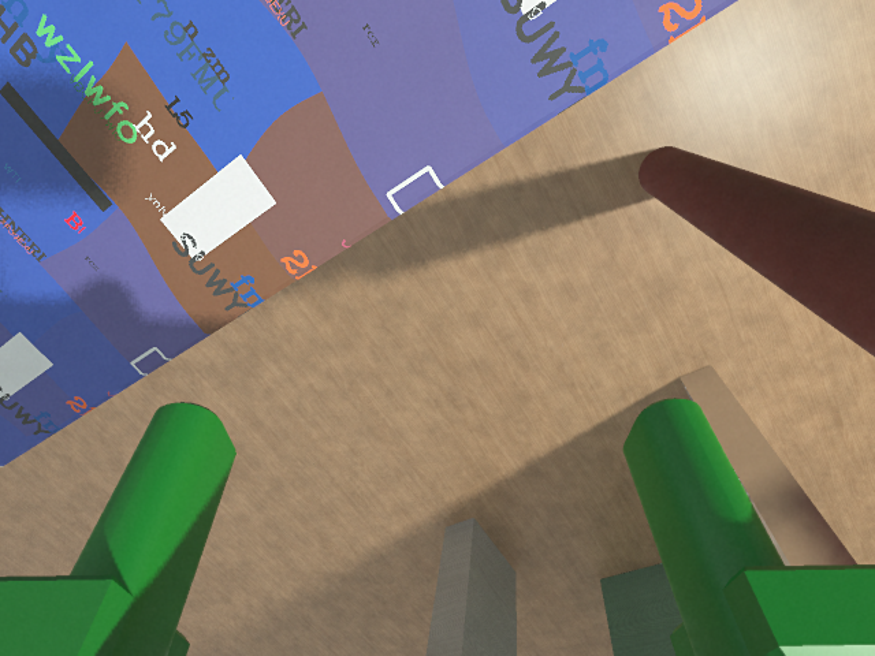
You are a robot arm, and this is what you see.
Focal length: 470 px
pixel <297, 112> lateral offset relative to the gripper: 46mm left
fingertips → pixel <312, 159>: 116mm
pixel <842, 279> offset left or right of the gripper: 303mm right
